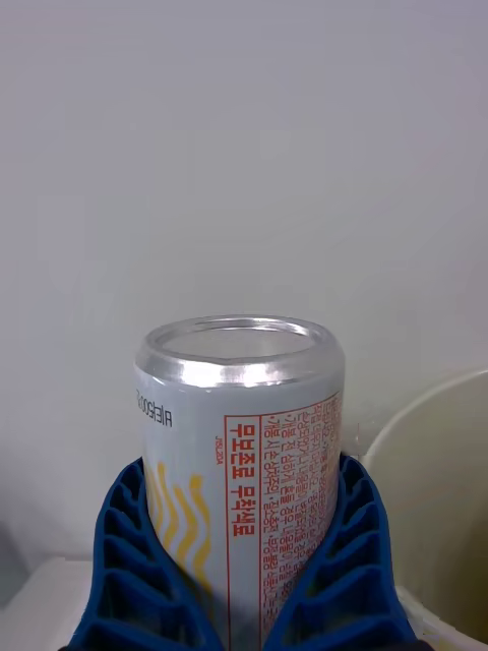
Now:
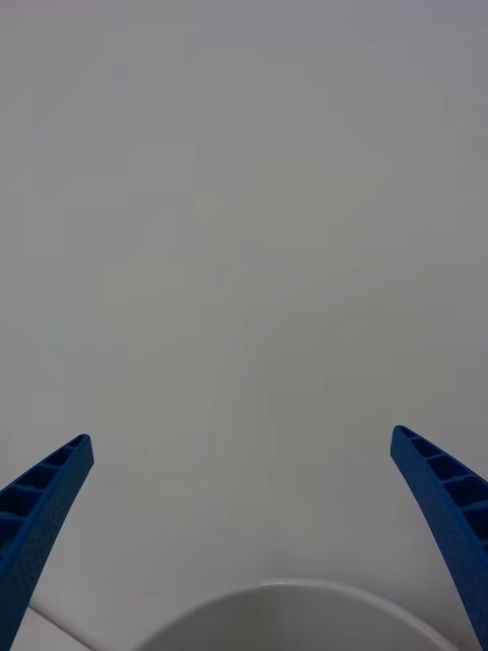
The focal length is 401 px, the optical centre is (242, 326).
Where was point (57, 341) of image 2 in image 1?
[39, 363]
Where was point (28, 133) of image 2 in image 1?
out of view
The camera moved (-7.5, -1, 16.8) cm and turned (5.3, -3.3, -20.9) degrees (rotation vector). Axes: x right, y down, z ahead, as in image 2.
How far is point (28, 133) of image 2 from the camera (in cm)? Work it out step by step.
Match in image 1: out of view, so can't triangulate
Depth ≈ 32.4 cm
